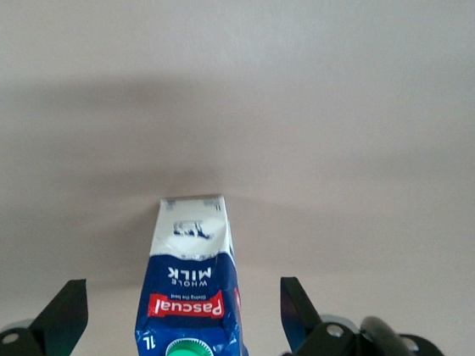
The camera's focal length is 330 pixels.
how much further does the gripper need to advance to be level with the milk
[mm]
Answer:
around 87 mm
